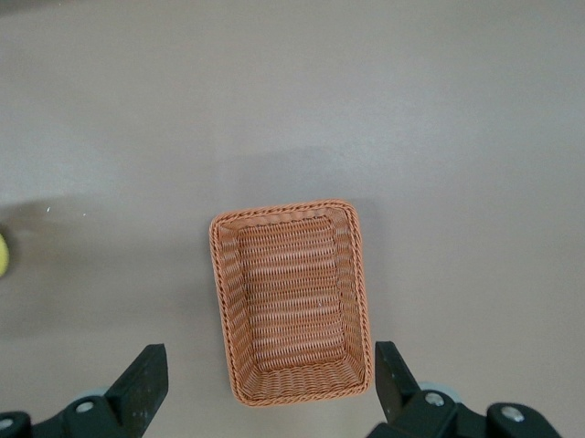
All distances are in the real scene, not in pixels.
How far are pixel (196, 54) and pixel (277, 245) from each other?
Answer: 36.4 centimeters
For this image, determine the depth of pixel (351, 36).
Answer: 60.3 centimeters
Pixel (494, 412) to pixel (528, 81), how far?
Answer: 68.4 centimeters
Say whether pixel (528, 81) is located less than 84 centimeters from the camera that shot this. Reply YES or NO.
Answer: YES
